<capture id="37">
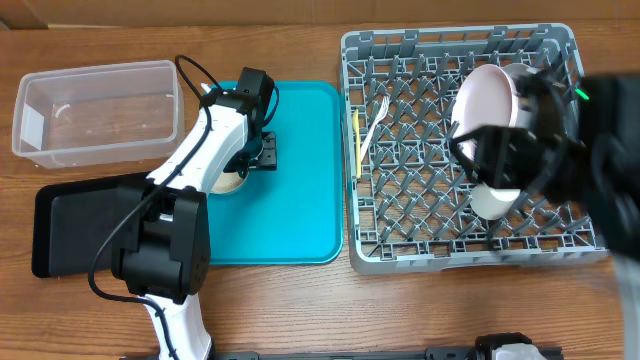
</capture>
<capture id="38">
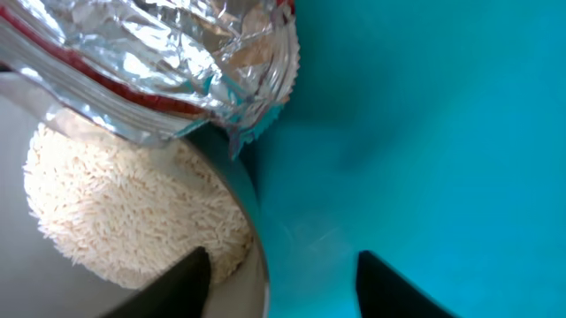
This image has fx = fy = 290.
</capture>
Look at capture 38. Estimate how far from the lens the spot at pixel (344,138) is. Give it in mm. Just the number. 116
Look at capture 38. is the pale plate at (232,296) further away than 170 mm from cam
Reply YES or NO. NO.
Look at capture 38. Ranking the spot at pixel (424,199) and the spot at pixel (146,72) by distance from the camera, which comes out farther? spot at pixel (424,199)
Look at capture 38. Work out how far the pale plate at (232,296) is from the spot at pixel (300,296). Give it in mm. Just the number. 40
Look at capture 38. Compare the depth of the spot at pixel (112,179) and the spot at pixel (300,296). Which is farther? spot at pixel (300,296)
